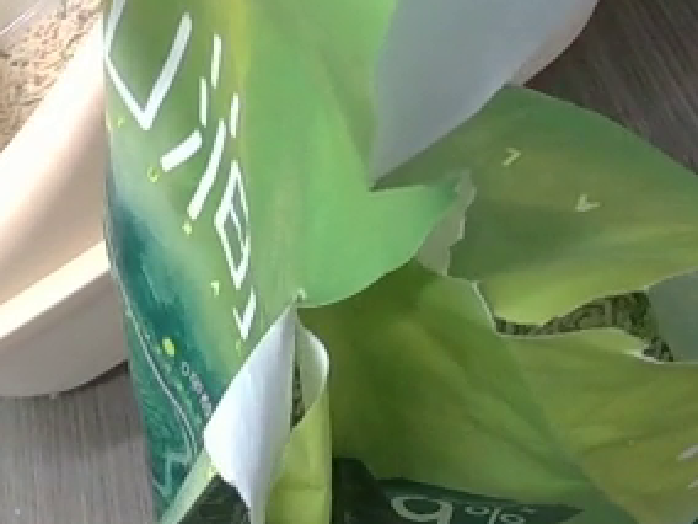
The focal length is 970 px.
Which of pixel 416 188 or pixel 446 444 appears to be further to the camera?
pixel 446 444

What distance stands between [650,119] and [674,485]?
250mm

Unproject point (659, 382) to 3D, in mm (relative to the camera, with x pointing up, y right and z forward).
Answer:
(-15, 39, 122)

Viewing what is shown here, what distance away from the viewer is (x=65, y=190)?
0.30 m

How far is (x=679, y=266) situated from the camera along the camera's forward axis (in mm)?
127

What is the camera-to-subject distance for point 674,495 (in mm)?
134

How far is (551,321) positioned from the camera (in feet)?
0.41

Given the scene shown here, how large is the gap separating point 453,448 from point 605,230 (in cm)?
3.6

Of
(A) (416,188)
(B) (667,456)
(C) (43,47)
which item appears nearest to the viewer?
(A) (416,188)

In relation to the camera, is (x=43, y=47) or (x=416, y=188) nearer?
(x=416, y=188)

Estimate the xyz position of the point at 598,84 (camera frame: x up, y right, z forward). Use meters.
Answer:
(0.066, 0.094, 0.375)

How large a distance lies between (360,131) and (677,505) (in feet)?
0.24

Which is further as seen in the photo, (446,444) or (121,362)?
(121,362)

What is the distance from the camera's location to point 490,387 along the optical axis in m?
0.12

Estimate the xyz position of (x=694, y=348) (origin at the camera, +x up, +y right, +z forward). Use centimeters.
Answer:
(-1.1, 4.5, 12.8)

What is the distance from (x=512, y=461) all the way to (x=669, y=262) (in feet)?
0.11

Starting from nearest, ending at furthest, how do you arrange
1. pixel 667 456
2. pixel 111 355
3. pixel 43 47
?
pixel 667 456 < pixel 111 355 < pixel 43 47

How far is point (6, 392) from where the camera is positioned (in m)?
0.36

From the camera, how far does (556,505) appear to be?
0.13 m

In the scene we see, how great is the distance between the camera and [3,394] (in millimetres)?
367

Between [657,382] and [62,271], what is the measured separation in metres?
0.23

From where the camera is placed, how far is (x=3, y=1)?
510 mm
